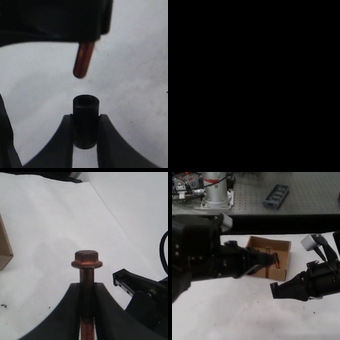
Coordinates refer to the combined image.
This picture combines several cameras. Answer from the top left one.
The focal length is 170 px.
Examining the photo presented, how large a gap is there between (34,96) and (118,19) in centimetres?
25.1

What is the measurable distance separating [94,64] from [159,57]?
11.7cm

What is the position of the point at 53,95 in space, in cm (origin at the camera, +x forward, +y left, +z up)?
(36.6, 6.5, -2.5)

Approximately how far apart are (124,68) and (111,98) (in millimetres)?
58

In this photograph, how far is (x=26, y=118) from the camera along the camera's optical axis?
38.5 centimetres

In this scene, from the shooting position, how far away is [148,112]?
250mm

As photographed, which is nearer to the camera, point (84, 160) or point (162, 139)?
point (162, 139)

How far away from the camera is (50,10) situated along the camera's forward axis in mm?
70

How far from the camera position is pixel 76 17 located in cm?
7.0

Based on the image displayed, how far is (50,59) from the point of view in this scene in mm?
420

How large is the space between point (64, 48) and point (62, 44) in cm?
1.5

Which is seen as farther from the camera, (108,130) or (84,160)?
(84,160)

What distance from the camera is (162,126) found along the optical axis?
235mm

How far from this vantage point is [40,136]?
1.125ft

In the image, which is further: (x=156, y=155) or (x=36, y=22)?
(x=156, y=155)

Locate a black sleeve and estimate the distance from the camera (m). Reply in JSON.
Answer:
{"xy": [86, 122], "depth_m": 0.108}

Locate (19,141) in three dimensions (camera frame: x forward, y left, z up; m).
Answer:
(0.369, 0.135, -0.120)

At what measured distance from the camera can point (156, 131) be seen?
0.237 meters
